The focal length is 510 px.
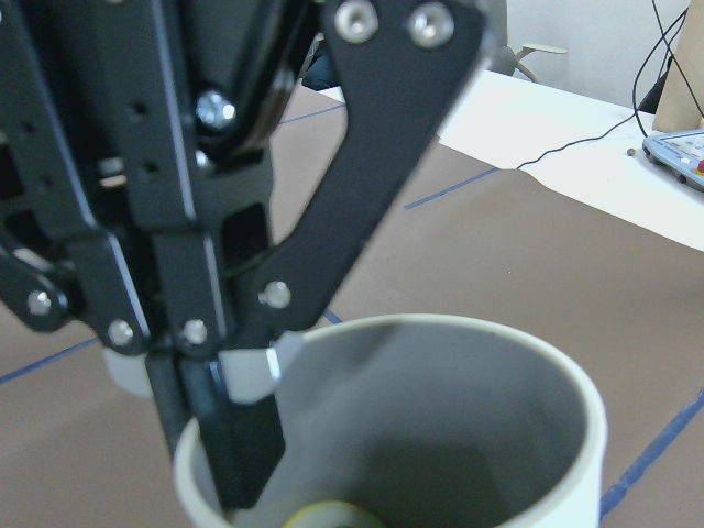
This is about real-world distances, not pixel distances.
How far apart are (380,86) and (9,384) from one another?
1.694ft

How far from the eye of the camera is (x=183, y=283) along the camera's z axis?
101 millimetres

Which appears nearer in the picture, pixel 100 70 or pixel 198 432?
pixel 100 70

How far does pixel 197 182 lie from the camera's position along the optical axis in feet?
0.300

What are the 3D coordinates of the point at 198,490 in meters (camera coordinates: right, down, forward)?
(-0.032, 0.048, 0.106)

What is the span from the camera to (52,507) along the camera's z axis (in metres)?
0.366

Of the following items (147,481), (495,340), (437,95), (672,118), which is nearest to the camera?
(437,95)

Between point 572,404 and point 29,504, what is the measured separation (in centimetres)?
41.1

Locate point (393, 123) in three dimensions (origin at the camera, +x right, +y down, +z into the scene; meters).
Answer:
(0.006, -0.022, 0.081)

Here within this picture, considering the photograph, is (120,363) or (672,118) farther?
(672,118)

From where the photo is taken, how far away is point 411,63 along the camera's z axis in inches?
3.03

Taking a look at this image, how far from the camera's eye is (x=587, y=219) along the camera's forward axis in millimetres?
658

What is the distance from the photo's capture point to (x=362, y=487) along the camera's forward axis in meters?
0.150

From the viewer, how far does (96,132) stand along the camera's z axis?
0.099m

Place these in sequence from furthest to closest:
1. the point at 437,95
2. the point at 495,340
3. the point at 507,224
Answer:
the point at 507,224 > the point at 495,340 > the point at 437,95

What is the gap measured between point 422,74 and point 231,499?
101 millimetres

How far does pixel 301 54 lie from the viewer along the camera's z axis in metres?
0.094

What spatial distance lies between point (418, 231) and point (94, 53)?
1.888ft

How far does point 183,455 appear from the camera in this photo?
108 millimetres

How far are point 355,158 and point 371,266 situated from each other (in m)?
0.510

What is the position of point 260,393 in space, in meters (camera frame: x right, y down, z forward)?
(-0.021, 0.029, 0.112)

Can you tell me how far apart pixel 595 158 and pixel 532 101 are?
35.6 centimetres

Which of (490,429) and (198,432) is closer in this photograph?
(198,432)
